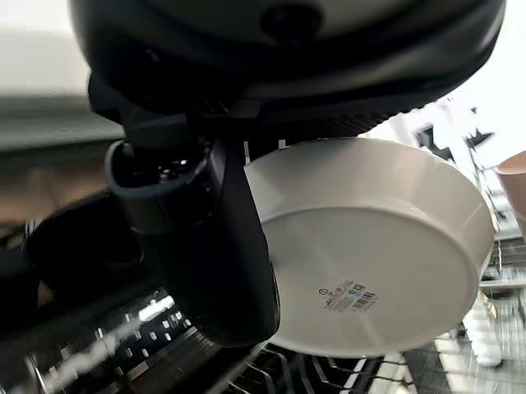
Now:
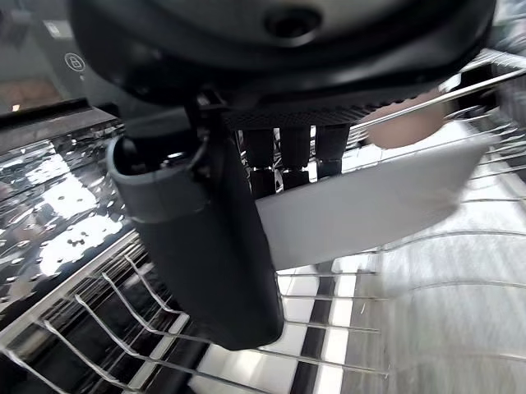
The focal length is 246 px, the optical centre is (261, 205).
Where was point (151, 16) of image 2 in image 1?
on the gripper
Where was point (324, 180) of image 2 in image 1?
moved
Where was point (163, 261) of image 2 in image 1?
on the gripper
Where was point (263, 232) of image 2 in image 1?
on the gripper
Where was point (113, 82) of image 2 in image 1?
on the gripper
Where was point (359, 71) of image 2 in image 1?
on the gripper
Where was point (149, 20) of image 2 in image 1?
on the gripper
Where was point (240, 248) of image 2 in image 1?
on the gripper
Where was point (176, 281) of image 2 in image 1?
on the gripper
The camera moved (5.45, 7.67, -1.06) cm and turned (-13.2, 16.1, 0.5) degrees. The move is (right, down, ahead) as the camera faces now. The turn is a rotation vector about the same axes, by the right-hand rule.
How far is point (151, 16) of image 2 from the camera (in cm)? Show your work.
In image 1: it moves with the camera, so can't triangulate
Depth ~ 4.0 cm
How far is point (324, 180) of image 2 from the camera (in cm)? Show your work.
In image 1: it moved, so can't triangulate
Depth ~ 10.1 cm
